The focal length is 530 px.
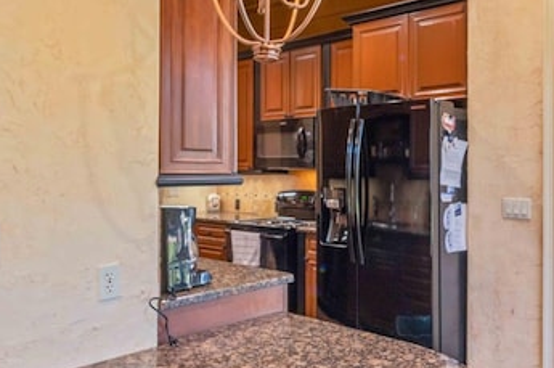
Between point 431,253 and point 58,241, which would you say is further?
point 431,253

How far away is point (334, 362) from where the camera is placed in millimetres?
1561

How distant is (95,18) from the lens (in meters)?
1.73

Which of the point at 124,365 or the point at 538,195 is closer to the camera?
the point at 124,365

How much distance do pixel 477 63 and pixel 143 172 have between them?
2.04 meters

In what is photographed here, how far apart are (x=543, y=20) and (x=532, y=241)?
46.9 inches

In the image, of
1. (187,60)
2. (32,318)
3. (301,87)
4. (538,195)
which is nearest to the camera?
(32,318)

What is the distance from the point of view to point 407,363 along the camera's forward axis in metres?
1.51

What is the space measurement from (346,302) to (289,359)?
5.98ft

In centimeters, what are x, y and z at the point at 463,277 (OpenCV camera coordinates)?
(111, 55, 302)

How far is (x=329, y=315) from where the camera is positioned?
3.54m

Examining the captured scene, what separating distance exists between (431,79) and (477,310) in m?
1.47

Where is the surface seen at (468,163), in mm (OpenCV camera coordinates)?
(1126, -123, 2987)

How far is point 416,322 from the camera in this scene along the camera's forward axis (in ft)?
9.64

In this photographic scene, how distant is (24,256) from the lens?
1621mm

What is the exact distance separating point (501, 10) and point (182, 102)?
1.94 m

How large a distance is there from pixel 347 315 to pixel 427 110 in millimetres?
1411

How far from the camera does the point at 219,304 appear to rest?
2053 mm

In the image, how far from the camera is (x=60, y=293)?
1.68 meters

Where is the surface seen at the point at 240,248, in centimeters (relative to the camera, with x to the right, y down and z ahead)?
(-28, 53, 451)

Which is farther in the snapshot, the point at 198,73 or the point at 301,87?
the point at 301,87

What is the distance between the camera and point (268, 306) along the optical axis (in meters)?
2.20

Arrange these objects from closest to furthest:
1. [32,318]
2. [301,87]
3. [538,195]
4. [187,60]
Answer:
[32,318] < [187,60] < [538,195] < [301,87]
